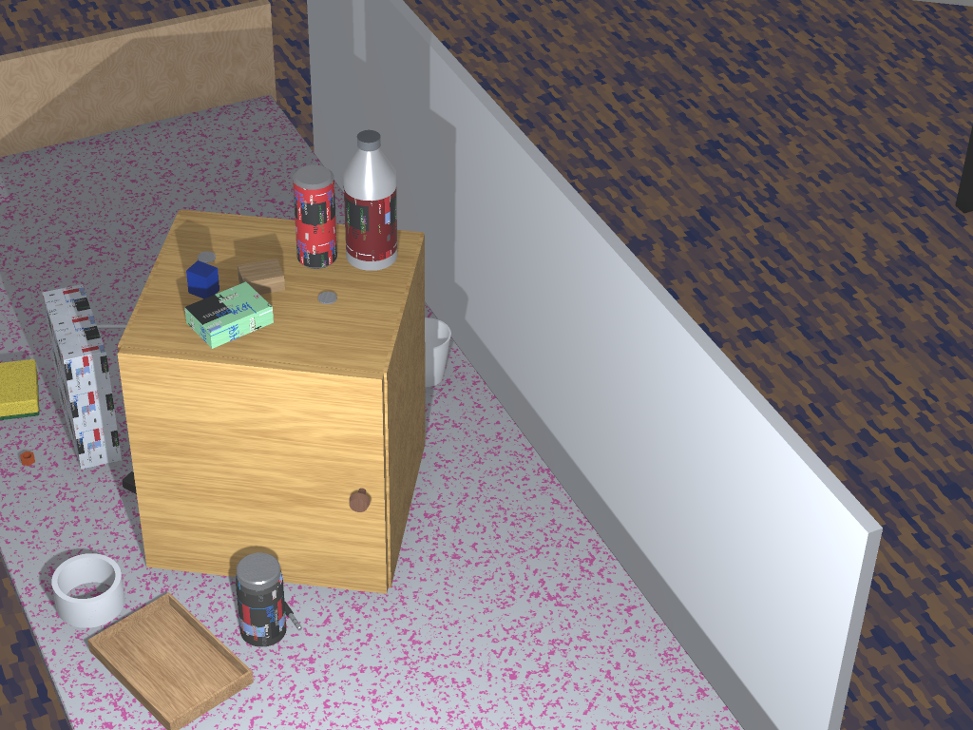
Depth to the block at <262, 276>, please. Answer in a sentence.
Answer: Its depth is about 2.44 m.
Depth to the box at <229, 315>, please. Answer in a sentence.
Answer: Its depth is about 2.37 m.
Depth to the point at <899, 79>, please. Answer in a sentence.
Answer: Its depth is about 4.96 m.
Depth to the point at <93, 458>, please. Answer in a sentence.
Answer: Its depth is about 2.75 m.
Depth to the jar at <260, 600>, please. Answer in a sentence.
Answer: Its depth is about 2.43 m.
